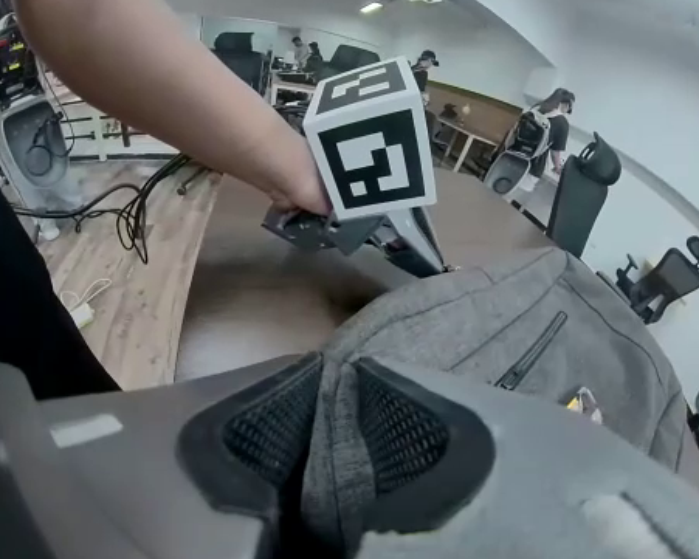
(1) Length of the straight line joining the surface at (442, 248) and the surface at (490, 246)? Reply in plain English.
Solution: From the surface at (442, 248) to the surface at (490, 246) it is 12.3 cm.
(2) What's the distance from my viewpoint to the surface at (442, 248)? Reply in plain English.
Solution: In camera coordinates, the surface at (442, 248) has a depth of 35.7 cm.
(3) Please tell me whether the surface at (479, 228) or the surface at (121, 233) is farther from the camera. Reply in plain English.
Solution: Seen from the camera, of the surface at (479, 228) and the surface at (121, 233) the further one is the surface at (121, 233).
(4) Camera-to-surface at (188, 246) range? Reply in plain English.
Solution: The scene depth at the surface at (188, 246) is 112.9 cm.
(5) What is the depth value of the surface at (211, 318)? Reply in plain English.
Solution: The distance between the lens and the surface at (211, 318) is 19.0 cm.
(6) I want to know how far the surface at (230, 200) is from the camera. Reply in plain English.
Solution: The surface at (230, 200) sits 30.3 cm from the camera.
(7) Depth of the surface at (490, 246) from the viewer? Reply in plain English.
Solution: The depth of the surface at (490, 246) is 39.9 cm.
